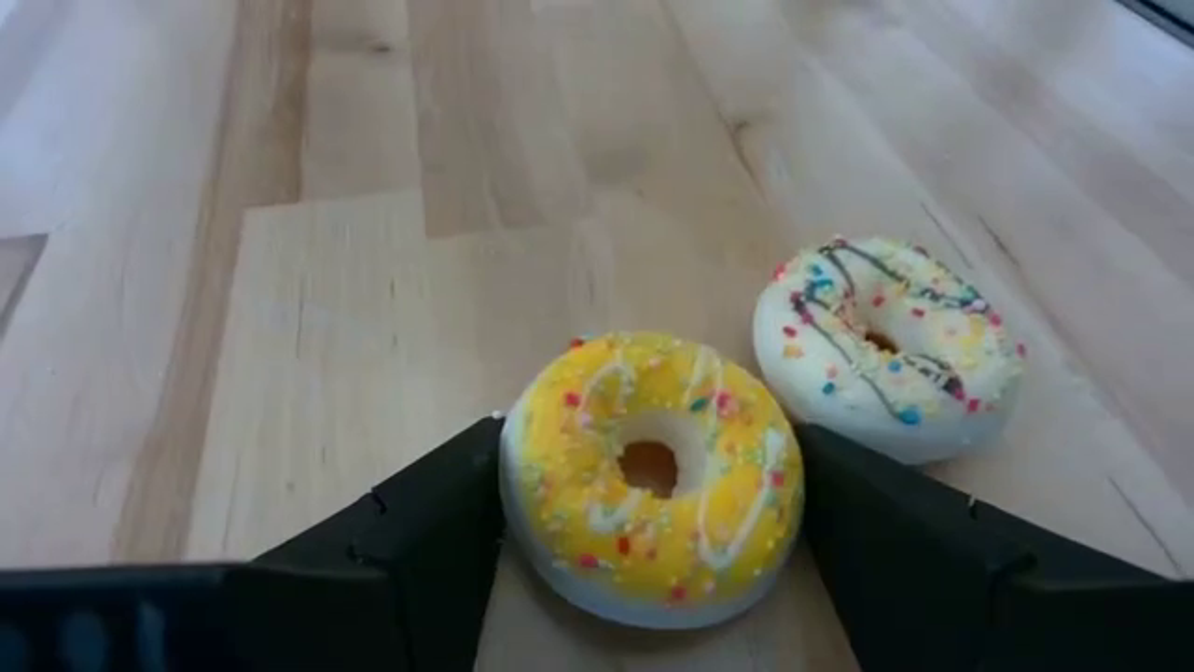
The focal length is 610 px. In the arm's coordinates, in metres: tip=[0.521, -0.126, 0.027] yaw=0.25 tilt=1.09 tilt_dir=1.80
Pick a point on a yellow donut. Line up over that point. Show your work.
Yellow donut: at (650, 471)
Spot straight below the gripper: (658, 446)
Offset right in the image: about -0.002 m
Offset up in the image: about -0.008 m
Image right, in the arm's axes = (cos(yaw), sin(yaw)) = (cos(0.25), sin(0.25)) = (0.969, 0.247)
Image up, in the arm's axes = (-sin(yaw), cos(yaw)) = (-0.247, 0.969)
Move = offset right * image right + offset up * image up = -0.002 * (0.969, 0.247) + (-0.008) * (-0.247, 0.969) = (0.000, -0.008) m
New position = tip + move = (0.521, -0.126) + (0.000, -0.008) = (0.521, -0.134) m
Length of the move = sqrt(0.000^2 + (-0.008)^2) = 0.008 m
Lined up before the move (within 0.02 m)? 0.008 < 0.02, so yes
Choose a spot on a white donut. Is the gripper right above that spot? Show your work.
White donut: at (888, 346)
Spot straight below the gripper: (658, 446)
Offset right in the image: about 0.043 m
Offset up in the image: about 0.015 m
Image right, in the arm's axes = (cos(yaw), sin(yaw)) = (cos(0.25), sin(0.25)) = (0.969, 0.247)
Image up, in the arm's axes = (-sin(yaw), cos(yaw)) = (-0.247, 0.969)
Move = offset right * image right + offset up * image up = 0.043 * (0.969, 0.247) + 0.015 * (-0.247, 0.969) = (0.038, 0.025) m
New position = tip + move = (0.521, -0.126) + (0.038, 0.025) = (0.559, -0.101) m
Length of the move = sqrt(0.038^2 + 0.025^2) = 0.045 m
Lined up (within 0.02 m)? 0.045 >= 0.02, so no
